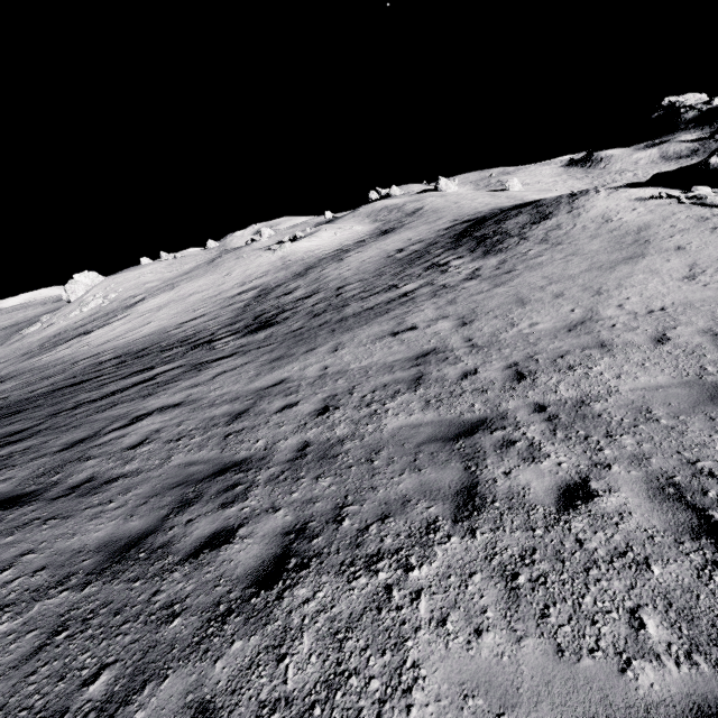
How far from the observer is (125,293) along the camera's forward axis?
1662 inches

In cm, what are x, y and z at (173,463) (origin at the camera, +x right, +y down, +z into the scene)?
(-345, 195, 668)

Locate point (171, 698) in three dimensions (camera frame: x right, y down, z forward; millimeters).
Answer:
(-1325, 2393, 2531)

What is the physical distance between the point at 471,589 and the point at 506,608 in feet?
0.95

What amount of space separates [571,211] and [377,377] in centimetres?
1988

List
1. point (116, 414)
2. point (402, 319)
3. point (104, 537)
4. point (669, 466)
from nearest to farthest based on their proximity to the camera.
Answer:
point (669, 466) → point (104, 537) → point (116, 414) → point (402, 319)

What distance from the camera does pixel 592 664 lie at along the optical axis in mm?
2400

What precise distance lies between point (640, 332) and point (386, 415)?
627 cm

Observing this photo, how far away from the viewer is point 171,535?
4461mm

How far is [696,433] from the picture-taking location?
471 cm

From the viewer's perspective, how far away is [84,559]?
432cm

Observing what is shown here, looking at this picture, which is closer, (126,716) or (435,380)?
(126,716)

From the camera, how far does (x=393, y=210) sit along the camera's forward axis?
57906 millimetres

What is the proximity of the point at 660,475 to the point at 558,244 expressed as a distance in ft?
51.4

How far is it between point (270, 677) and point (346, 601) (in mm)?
747

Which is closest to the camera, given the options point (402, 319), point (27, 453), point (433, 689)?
point (433, 689)

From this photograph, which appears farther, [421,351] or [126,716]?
[421,351]

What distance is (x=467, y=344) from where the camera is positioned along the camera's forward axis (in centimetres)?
970

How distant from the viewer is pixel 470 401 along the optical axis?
268 inches

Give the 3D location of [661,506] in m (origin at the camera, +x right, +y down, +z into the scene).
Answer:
(3.08, 1.50, 3.66)

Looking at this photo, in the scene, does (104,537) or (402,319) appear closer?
(104,537)

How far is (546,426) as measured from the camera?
18.0ft

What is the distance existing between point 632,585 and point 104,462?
28.0ft
